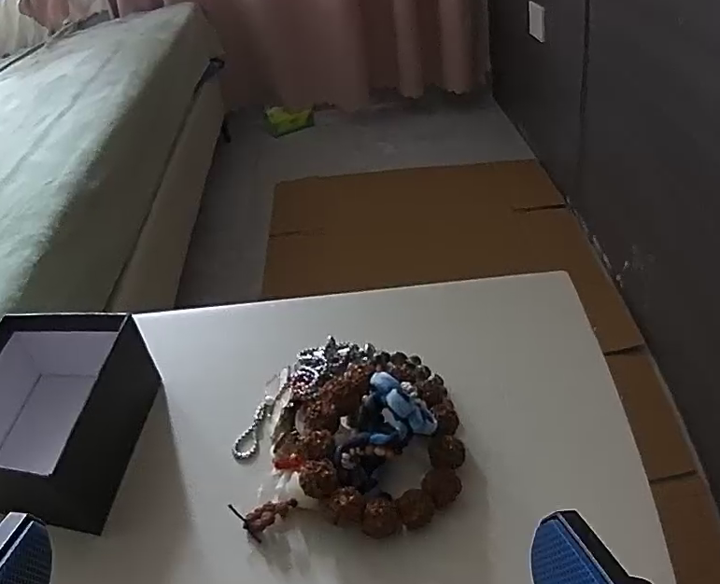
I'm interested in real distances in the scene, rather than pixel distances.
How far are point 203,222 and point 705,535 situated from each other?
46.29 inches

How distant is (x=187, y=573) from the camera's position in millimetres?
243

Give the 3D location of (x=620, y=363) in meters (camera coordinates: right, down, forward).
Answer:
(0.424, 0.104, 0.861)

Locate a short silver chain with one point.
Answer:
(253, 437)

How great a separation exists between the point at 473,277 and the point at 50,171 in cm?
73.4

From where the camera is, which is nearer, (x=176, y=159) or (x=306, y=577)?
(x=306, y=577)

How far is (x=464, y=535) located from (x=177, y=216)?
87.2 centimetres

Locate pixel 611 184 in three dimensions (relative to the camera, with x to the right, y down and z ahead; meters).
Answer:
(0.462, -0.204, 0.976)

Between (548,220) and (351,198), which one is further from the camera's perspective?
(351,198)

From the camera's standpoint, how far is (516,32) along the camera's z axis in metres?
1.333

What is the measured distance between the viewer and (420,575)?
23.6 centimetres

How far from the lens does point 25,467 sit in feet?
0.963

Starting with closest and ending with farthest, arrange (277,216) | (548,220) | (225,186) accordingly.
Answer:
(548,220), (277,216), (225,186)

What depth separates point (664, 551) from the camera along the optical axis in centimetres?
22.3

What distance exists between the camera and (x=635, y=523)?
0.780 feet

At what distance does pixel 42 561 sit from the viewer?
0.089 metres

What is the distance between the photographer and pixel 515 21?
131.5 cm

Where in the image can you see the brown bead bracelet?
(401,497)

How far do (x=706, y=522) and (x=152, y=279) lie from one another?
87.2cm
